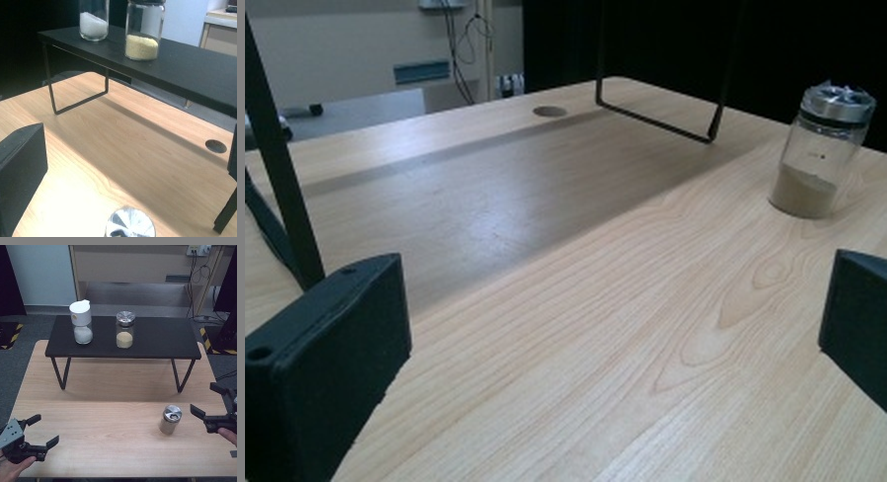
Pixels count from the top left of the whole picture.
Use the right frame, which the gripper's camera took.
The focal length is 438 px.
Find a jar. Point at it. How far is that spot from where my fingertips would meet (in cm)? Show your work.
Where the fingertips would meet: at (605, 271), depth: about 11.4 cm
Jar: at (823, 151), depth: about 41.1 cm
Forward = object depth - fingertip depth = 41.1 - 11.4 = 29.7 cm
Right of the fingertips: about 23.3 cm
Down from the fingertips: about -9.3 cm
Total distance = sqrt(forward^2 + right^2 + down^2) = sqrt(29.7^2 + 23.3^2 + (-9.3)^2) = 38.9 cm
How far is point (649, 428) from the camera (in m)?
0.239
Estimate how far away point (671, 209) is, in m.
0.459
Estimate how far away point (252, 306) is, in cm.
29.7
